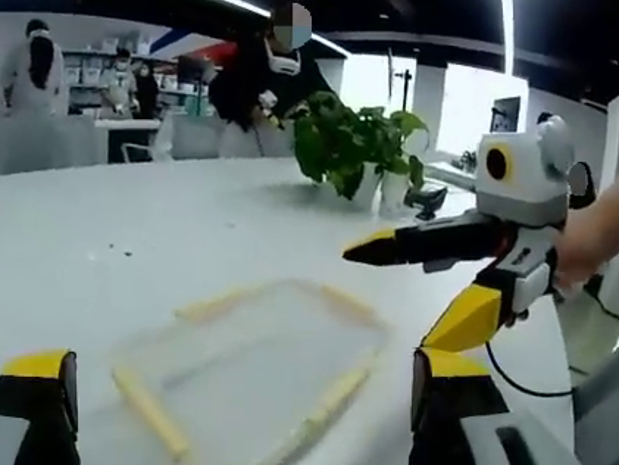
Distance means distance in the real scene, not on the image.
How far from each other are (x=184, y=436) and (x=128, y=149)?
2.99 meters

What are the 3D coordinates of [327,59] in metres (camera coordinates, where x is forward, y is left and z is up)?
(5.686, -0.473, 3.487)

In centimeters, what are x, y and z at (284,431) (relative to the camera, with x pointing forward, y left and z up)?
(19.5, 1.2, -14.6)

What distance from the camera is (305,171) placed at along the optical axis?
85.1 centimetres

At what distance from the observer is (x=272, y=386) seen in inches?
9.30

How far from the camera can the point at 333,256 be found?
509 mm

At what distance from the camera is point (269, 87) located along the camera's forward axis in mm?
1347

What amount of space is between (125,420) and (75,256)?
26.6cm

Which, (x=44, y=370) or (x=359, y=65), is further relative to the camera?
(x=359, y=65)

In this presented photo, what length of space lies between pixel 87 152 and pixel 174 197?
0.73 m

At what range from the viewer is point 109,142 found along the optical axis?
93.69 inches

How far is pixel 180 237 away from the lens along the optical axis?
0.46m

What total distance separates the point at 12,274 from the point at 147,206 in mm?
330

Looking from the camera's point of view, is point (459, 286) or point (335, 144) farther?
point (335, 144)

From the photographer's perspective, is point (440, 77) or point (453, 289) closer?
point (453, 289)

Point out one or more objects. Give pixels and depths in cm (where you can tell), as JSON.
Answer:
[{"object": "potted green plant", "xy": [356, 147], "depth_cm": 69.0}, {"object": "clear rectangular food container", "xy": [246, 365]}, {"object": "white table", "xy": [3, 265], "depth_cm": 25.0}]

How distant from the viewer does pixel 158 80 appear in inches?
170.78

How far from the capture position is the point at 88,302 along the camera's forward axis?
26.1cm
